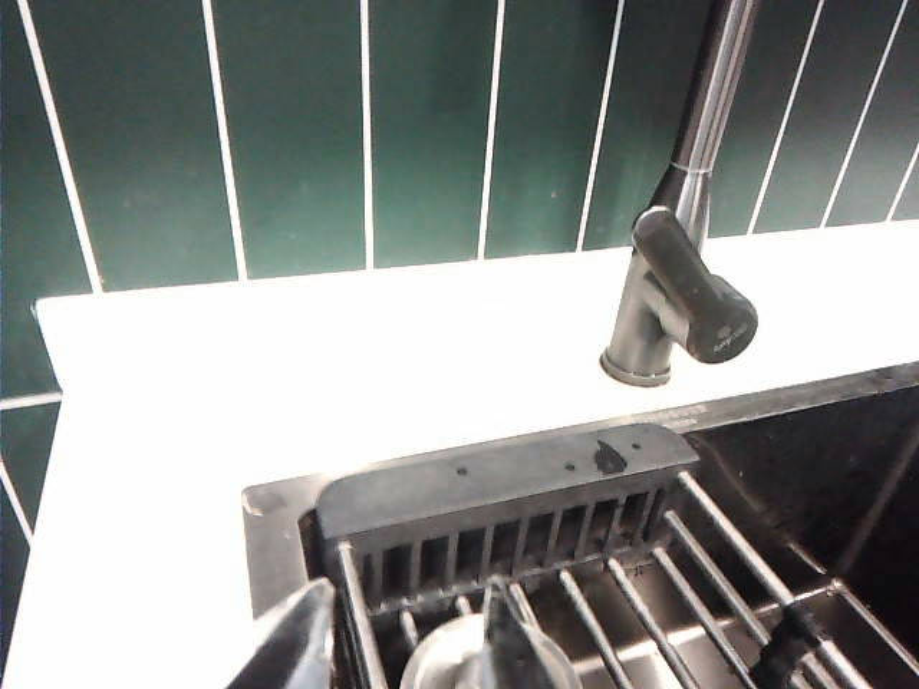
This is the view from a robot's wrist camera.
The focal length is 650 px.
Input: For alignment with the slotted block at pixel (503, 488), would you move the gripper left or right?
Output: right
Input: For alignment with the faucet at pixel (677, 289), would you move the gripper left or right?
Output: right
Input: What distance along the pointing axis separates the jaws from the slotted block at pixel (503, 488)?
Output: roughly 19.4 cm
Input: In the approach direction, what's the distance between the fingertips and the faucet at pixel (677, 289)?
Output: roughly 25.6 cm
